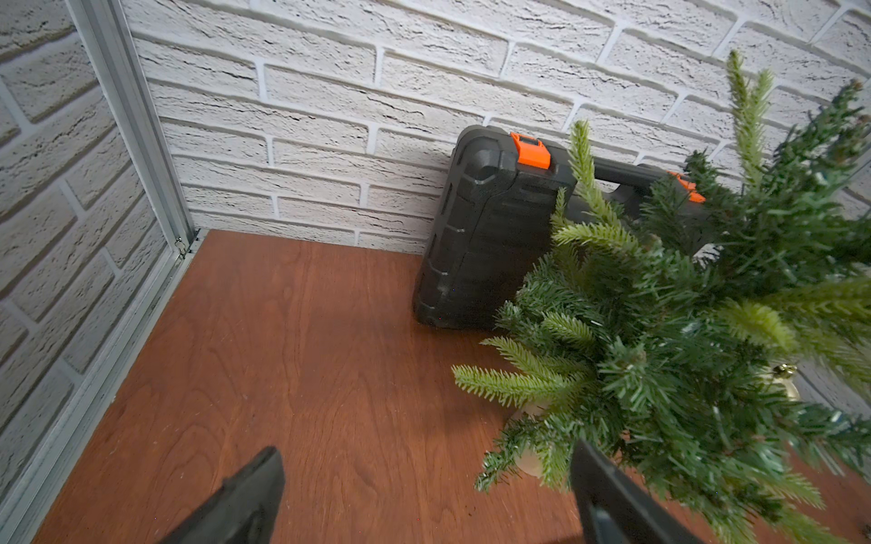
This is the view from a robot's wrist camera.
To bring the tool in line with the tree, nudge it right.
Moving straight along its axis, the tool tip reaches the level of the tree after 12.4 cm.
